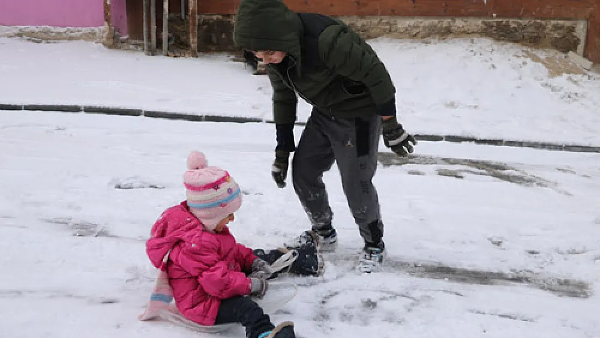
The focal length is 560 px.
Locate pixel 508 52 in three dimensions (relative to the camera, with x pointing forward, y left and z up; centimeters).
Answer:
(857, -318, 177)

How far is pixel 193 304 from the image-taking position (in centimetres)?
252

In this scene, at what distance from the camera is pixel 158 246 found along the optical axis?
2.55m

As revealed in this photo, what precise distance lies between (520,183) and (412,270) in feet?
6.64

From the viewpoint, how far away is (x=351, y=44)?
267 centimetres

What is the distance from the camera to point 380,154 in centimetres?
545

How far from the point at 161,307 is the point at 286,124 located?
125 centimetres

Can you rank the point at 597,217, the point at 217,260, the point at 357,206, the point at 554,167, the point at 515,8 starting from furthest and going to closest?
the point at 515,8 > the point at 554,167 > the point at 597,217 > the point at 357,206 > the point at 217,260

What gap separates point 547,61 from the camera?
8398 mm

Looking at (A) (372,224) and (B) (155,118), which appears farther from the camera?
(B) (155,118)

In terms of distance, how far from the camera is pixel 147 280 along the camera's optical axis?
296cm

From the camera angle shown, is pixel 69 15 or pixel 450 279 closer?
pixel 450 279

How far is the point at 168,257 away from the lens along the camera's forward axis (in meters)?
2.56

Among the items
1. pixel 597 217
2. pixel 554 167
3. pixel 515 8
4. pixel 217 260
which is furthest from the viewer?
pixel 515 8

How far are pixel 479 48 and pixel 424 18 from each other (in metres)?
1.06

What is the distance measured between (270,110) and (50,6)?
5.34 metres

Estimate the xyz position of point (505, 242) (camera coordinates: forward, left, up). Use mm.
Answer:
(3633, -1325, -470)

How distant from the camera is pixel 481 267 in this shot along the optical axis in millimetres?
3312

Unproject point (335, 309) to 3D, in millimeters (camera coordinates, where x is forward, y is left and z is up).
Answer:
(2803, -176, -699)

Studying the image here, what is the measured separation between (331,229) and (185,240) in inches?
44.1

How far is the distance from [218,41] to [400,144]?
7.70 meters

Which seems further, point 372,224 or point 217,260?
point 372,224

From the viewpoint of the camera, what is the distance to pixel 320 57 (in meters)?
2.72
